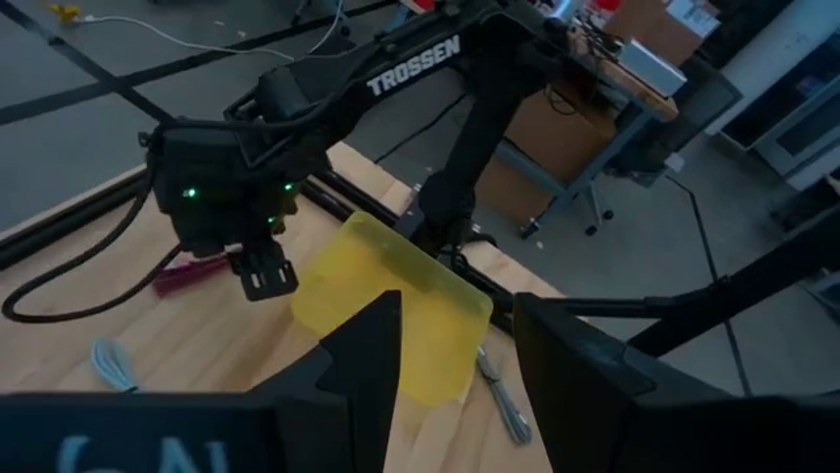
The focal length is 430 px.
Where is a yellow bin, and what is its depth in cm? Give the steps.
Position in the image: (369, 263)
Endpoints: (316, 255), (475, 363)
Size in pixels = sqrt((475 - 316)^2 + (363 - 255)^2) = 192 px
True size ≈ 27.5 cm
Distance = focal length * true size / size in pixels = 430 * 27.5 / 192 = 61.6 cm
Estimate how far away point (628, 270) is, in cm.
285.0
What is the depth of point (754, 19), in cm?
483.1
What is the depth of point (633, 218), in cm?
342.7
